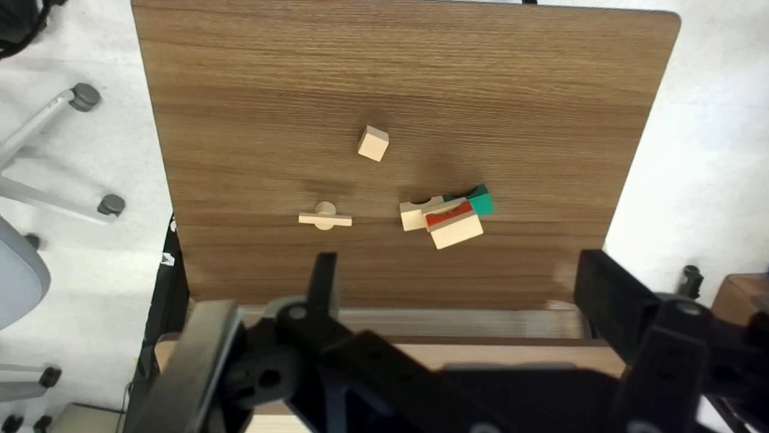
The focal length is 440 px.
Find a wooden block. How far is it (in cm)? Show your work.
Position in the image: (375, 140)
Edges: (368, 157), (379, 130)
Span in the image = √((379 - 368)² + (157 - 130)²) = 29 px
Real span ≈ 3.7 cm
Distance from the camera = focal length × real span / span in the image = 440 × 3.7 / 29 = 56.1 cm
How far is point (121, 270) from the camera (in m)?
1.500
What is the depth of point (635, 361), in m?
0.090
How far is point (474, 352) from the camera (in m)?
0.639
